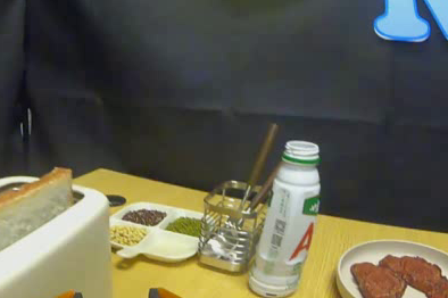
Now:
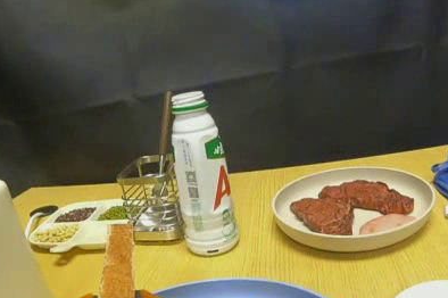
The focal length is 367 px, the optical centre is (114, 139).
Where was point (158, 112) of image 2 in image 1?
[256, 138]
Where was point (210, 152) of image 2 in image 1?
[307, 209]
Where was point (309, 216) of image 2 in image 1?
[366, 283]
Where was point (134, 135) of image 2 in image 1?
[221, 149]
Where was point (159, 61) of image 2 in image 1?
[265, 82]
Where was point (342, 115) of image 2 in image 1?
[420, 179]
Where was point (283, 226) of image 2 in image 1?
[340, 287]
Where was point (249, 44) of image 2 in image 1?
[359, 86]
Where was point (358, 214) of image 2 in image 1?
[408, 292]
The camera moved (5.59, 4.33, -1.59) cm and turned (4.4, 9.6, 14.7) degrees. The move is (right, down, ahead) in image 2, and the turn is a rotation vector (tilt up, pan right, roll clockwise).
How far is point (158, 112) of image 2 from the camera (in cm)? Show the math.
In image 1: (256, 138)
Lens distortion: too large to triangulate
Depth by eye ≈ 74.7 cm
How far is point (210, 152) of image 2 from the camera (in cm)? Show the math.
In image 1: (307, 209)
Lens distortion: too large to triangulate
Depth by eye ≈ 36.7 cm
